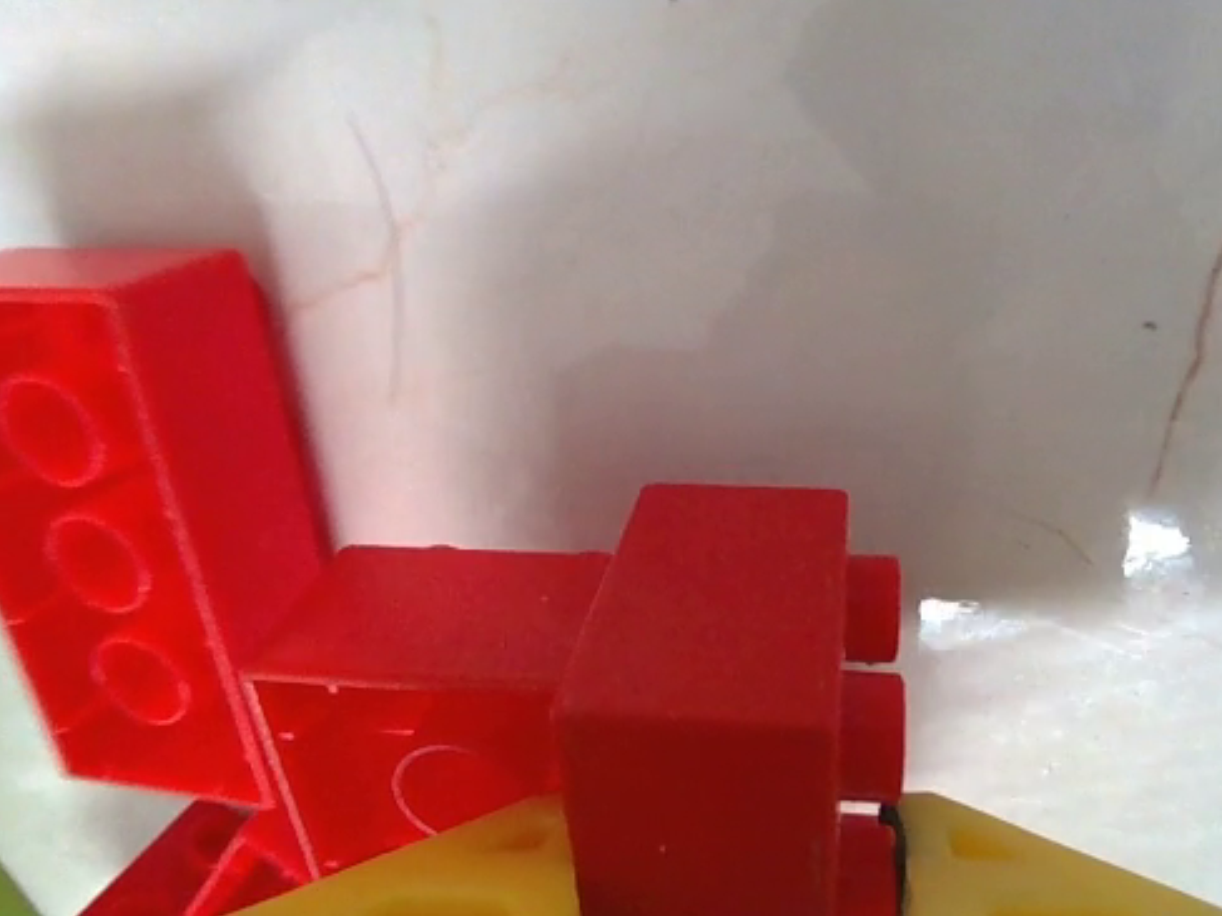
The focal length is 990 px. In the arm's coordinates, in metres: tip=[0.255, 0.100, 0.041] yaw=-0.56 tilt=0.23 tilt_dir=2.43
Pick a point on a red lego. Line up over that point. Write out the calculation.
Red lego: at (703, 688)
Going straight down, the gripper lands at: (749, 842)
Error right in the picture ~ 0.001 m
Error up in the picture ~ 0.031 m
Picture right, in the arm's axes = (cos(yaw), sin(yaw)) = (cos(-0.56), sin(-0.56)) = (0.847, -0.531)
Picture up, in the arm's axes = (-sin(yaw), cos(yaw)) = (0.531, 0.847)
Move = error right * picture right + error up * picture up = 0.001 * (0.847, -0.531) + 0.031 * (0.531, 0.847) = (0.017, 0.026) m
New position = tip + move = (0.255, 0.100) + (0.017, 0.026) = (0.272, 0.126) m
Distance to move = sqrt(0.017**2 + 0.026**2) = 0.031 m
Lined up before moving (within 0.02 m)? 0.031 >= 0.02, so no
